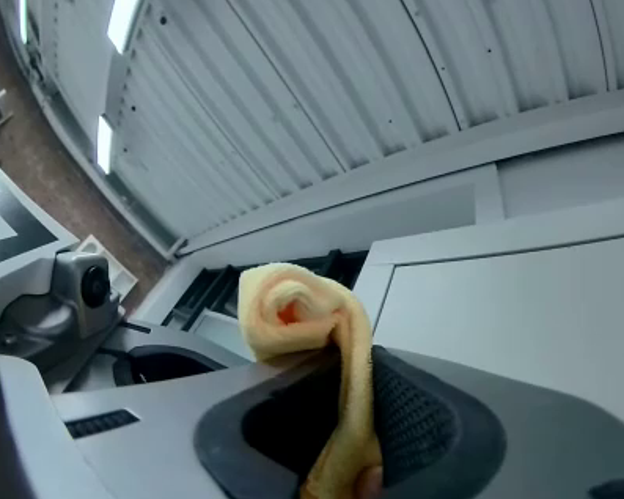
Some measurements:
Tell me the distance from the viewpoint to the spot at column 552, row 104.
61 cm
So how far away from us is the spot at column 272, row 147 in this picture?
164 cm
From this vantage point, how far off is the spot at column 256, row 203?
231 cm
